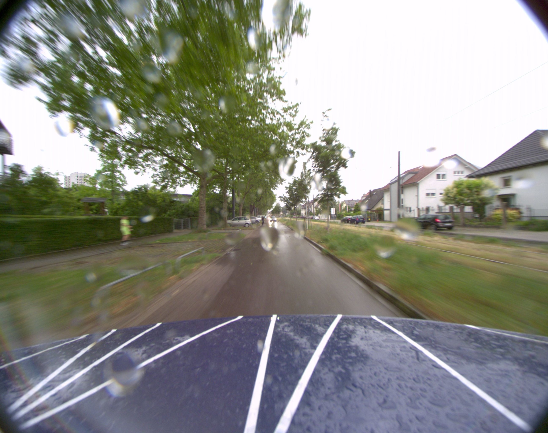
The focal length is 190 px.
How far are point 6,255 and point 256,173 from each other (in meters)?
12.0

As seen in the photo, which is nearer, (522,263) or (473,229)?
(522,263)

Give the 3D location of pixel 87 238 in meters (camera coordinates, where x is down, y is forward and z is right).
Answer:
(0.98, 9.74, -9.51)

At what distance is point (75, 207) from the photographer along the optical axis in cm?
2126

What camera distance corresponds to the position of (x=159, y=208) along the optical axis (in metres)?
17.3

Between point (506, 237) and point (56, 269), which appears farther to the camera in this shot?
point (506, 237)

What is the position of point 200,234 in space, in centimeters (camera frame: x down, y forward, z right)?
(129, 1523, -592)

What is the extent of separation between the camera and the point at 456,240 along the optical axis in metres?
11.3

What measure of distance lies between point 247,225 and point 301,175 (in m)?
10.6

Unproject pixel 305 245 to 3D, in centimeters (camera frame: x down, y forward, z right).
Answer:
(148, 1076, 168)

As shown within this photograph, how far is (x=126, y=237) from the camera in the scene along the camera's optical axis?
10.3 m

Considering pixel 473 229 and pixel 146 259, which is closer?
pixel 146 259

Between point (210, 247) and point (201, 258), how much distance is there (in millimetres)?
3914

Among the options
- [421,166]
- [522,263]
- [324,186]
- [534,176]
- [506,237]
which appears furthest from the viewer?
[421,166]

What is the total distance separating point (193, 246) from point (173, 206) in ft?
59.1

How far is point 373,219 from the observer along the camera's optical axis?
45155mm

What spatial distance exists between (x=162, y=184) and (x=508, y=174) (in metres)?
38.8

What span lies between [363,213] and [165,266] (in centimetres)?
4735

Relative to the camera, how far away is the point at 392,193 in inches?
1486

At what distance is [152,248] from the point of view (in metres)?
10.1

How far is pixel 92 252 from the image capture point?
989 cm

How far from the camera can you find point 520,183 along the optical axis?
849 inches

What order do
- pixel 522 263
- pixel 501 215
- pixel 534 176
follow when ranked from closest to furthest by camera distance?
1. pixel 522 263
2. pixel 501 215
3. pixel 534 176
